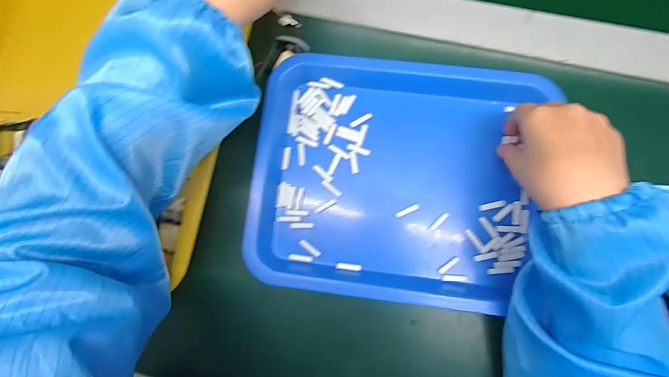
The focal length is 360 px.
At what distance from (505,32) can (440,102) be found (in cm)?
11.3

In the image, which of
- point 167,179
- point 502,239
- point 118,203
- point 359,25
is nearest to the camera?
point 118,203

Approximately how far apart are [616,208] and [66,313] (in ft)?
1.06

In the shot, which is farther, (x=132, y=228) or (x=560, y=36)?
(x=560, y=36)

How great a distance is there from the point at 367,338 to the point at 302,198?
0.16 m

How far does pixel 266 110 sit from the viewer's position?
35.0cm

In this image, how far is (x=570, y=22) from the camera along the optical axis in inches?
14.14

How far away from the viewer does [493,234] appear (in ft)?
1.12

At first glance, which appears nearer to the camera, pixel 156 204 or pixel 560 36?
pixel 156 204

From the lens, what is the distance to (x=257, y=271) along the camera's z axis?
0.33 metres

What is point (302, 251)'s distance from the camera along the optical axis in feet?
1.16

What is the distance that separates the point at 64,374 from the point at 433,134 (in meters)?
0.33

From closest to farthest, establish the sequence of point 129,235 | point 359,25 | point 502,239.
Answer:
point 129,235
point 502,239
point 359,25

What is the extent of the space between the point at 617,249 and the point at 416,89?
0.716ft

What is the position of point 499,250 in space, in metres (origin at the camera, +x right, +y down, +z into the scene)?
(0.157, 0.059, 0.339)

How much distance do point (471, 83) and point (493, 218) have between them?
134mm

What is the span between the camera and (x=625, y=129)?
1.191 ft

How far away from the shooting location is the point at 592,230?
0.702ft

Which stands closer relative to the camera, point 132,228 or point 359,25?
point 132,228

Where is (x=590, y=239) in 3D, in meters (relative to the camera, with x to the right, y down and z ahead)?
(0.157, 0.031, 0.217)

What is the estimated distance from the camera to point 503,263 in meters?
0.34

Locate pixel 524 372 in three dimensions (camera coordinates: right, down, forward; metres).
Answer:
(0.153, 0.148, 0.286)

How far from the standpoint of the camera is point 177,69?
0.772 ft
